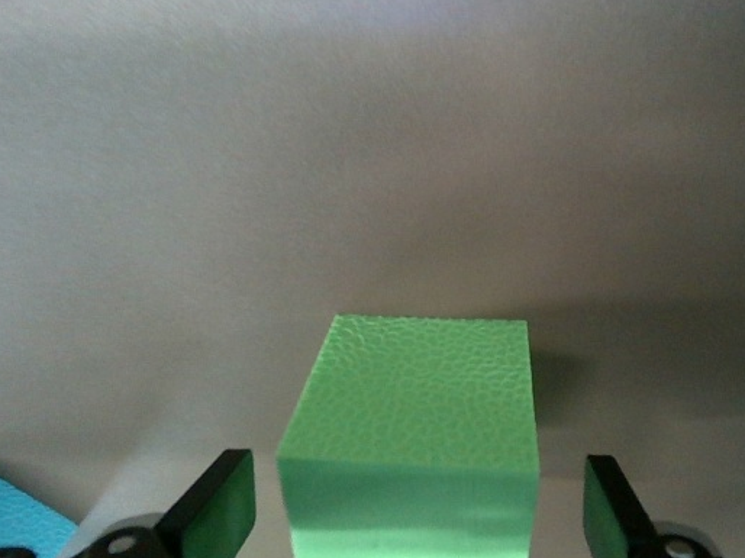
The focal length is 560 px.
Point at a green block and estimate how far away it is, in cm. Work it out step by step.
Location: (408, 455)
Opposite edges: (279, 463), (538, 463)
Span in the image = 538 − 279 = 259 px
Physical span ≈ 5.8 cm
Distance from the camera = focal length × physical span ÷ span in the image = 560 × 5.8 ÷ 259 = 12.5 cm
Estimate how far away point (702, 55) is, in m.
0.135
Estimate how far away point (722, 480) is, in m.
0.200
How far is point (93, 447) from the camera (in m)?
0.213
